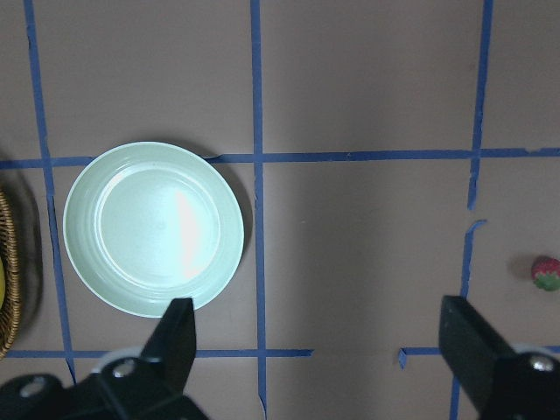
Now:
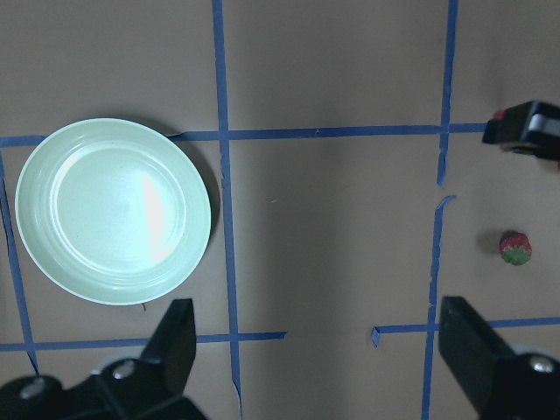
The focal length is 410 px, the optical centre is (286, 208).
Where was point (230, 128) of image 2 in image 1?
[264, 151]
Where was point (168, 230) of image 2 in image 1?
[203, 247]
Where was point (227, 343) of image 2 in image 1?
[255, 358]
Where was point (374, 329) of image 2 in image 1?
[400, 350]
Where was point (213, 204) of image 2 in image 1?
[246, 223]
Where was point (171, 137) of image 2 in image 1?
[208, 160]
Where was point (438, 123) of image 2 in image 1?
[469, 148]
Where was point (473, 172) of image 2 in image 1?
[504, 197]
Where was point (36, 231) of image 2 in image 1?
[80, 245]
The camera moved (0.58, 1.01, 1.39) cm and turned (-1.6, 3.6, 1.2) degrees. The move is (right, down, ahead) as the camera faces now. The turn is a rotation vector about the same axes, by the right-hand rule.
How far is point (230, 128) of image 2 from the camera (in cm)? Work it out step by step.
Match in image 1: (264, 151)
Lens distortion: small
With the camera's turn undone = (264, 151) rotated by (1.6, -3.6, -1.2) degrees = (237, 140)
Parallax in y = 140 - 128 = 12 px
Pixels from centre = 140 - 208 = -68 px
Depth = (focal length * move down - pixels from centre * move ahead) / parallax = (410 * 1.01 - (-68) * 1.39) / 12 = (414.1 - (-94.52)) / 12 = 508.62 / 12 = 42.4 cm
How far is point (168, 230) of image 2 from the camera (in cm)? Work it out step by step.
Match in image 1: (203, 247)
Lens distortion: small
With the camera's turn undone = (203, 247) rotated by (1.6, -3.6, -1.2) degrees = (177, 238)
Parallax in x = 177 - 168 = 9 px, too small to triangulate
Depth by eye ~ 44.7 cm
